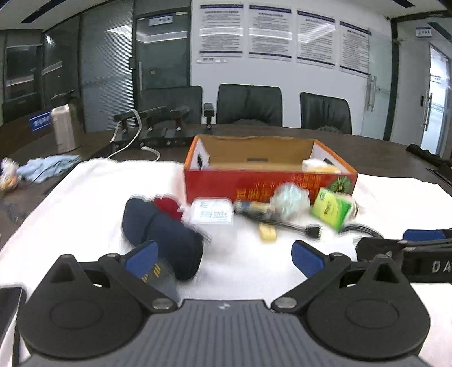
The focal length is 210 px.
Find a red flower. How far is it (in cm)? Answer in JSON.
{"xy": [167, 204], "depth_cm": 28.2}
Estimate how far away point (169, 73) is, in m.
2.560
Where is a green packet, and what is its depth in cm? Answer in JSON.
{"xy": [332, 208], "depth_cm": 31.3}
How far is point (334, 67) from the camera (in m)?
2.322
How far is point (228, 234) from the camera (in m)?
0.266
